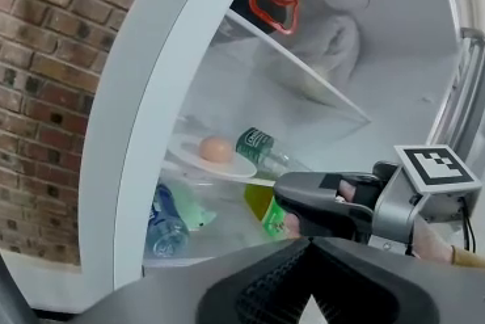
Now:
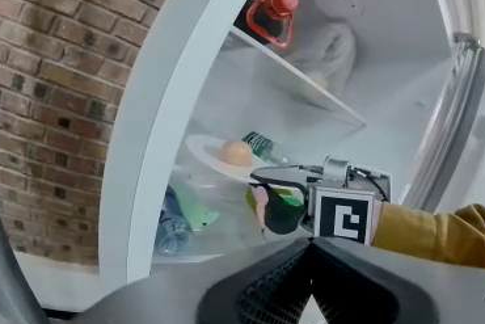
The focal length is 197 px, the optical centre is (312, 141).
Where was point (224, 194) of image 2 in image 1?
[222, 193]
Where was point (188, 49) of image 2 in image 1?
[181, 22]
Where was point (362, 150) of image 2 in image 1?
[366, 147]
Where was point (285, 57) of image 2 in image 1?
[287, 47]
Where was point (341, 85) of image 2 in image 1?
[344, 80]
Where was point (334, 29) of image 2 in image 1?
[338, 21]
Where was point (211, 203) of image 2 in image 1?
[208, 203]
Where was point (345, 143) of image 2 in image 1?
[348, 140]
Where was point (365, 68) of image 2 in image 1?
[369, 63]
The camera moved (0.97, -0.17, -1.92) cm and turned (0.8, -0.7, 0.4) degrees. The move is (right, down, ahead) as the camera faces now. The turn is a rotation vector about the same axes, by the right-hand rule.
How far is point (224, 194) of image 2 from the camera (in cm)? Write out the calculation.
In image 1: (222, 193)
Lens distortion: too large to triangulate
Depth: about 57.5 cm
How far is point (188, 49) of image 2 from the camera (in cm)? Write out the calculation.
In image 1: (181, 22)
Lens distortion: too large to triangulate
Depth: about 9.2 cm
